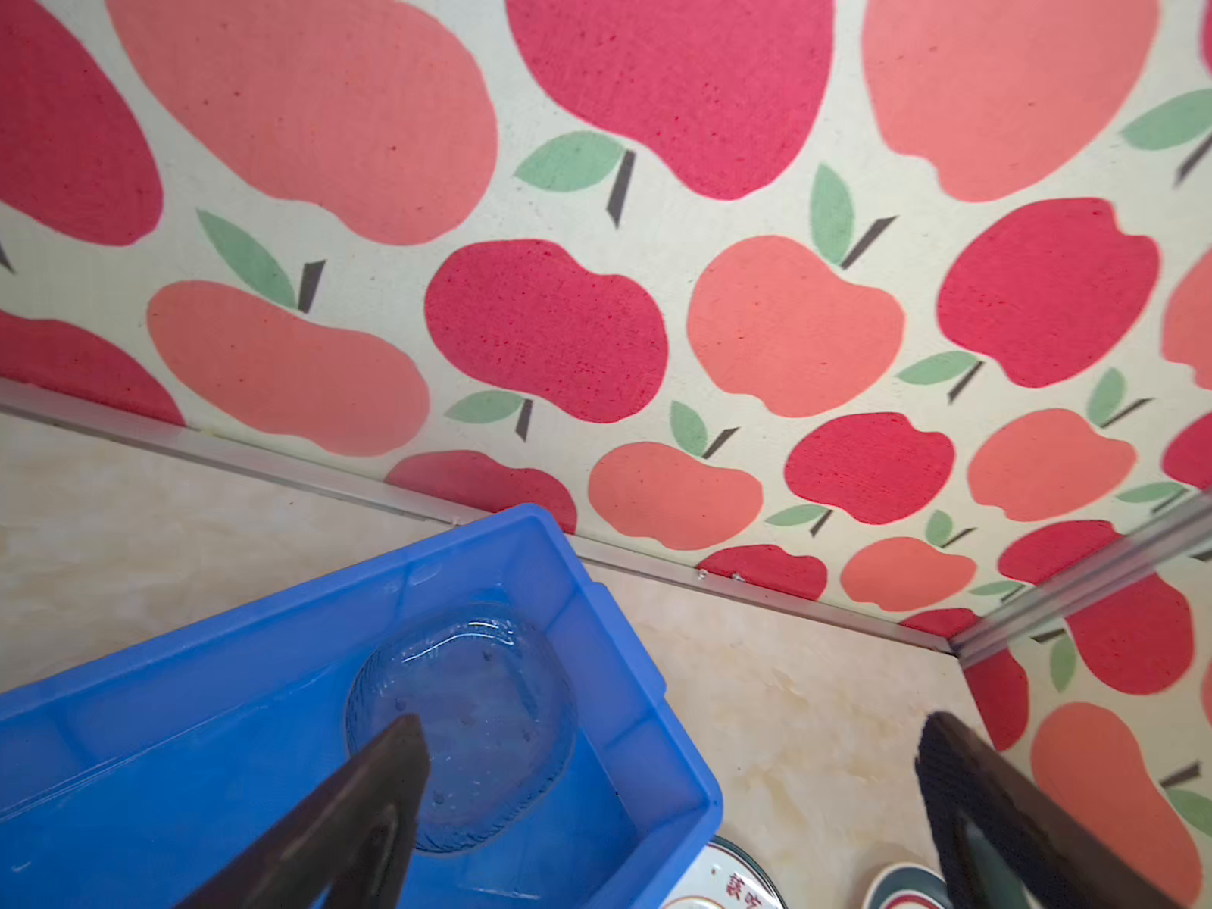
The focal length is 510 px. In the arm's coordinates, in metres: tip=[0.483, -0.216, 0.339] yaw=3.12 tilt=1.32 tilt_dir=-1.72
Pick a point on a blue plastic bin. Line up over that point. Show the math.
Blue plastic bin: at (127, 768)
Going straight down, the gripper lands: below the image
Error right in the image ≈ -0.160 m
Error up in the image ≈ 0.058 m
Image right, in the arm's axes = (cos(yaw), sin(yaw)) = (cos(3.12), sin(3.12)) = (-1.000, 0.022)
Image up, in the arm's axes = (-sin(yaw), cos(yaw)) = (-0.022, -1.000)
Move = error right × image right + error up × image up = -0.160 × (-1.000, 0.022) + 0.058 × (-0.022, -1.000) = (0.159, -0.062) m
Goal = tip + move = (0.483, -0.216) + (0.159, -0.062) = (0.642, -0.278) m
Distance to move = √(0.159² + (-0.062)²) = 0.171 m
Lined up before moving (within 0.02 m)? 0.171 ≥ 0.02, so no
